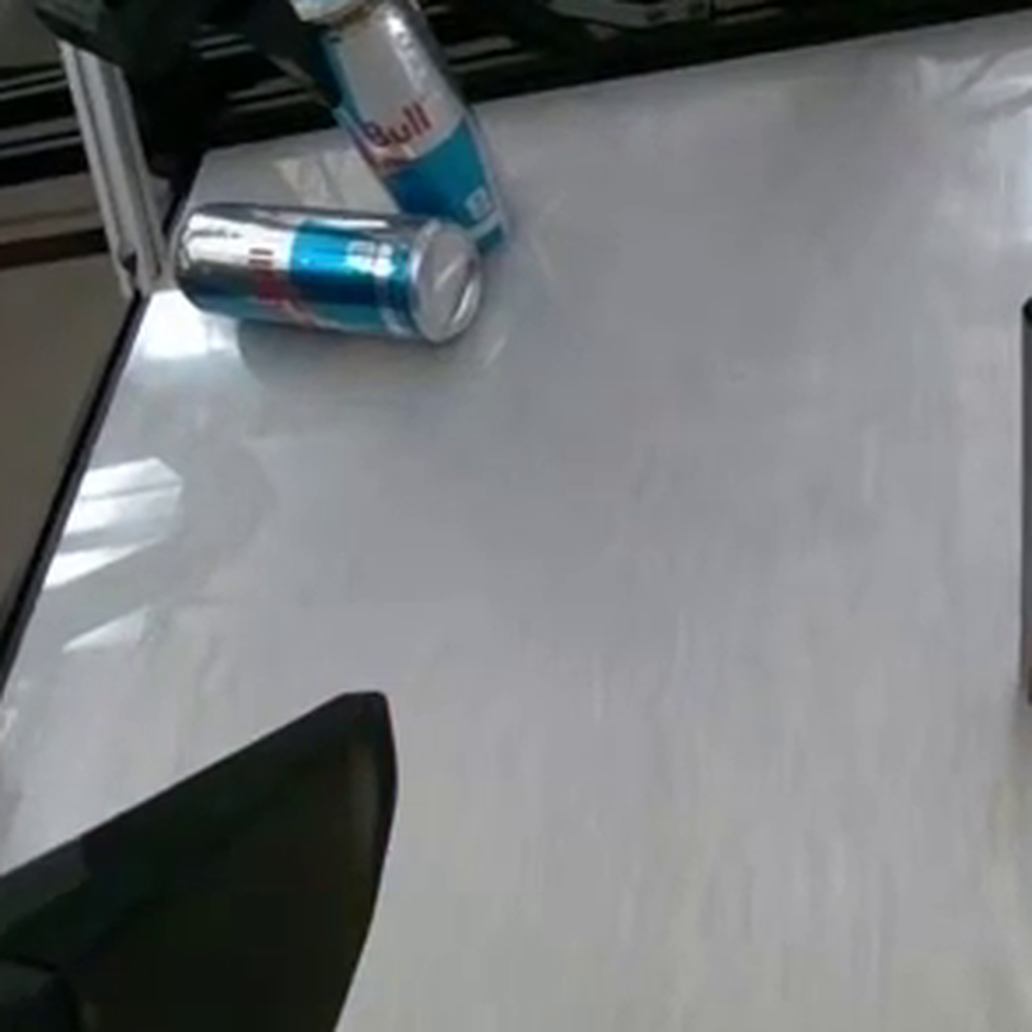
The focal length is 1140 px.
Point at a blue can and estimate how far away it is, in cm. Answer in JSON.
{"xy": [379, 68], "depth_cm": 43.7}
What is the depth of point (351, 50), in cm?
42.8
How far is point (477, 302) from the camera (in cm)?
51.8
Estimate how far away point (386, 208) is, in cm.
56.6
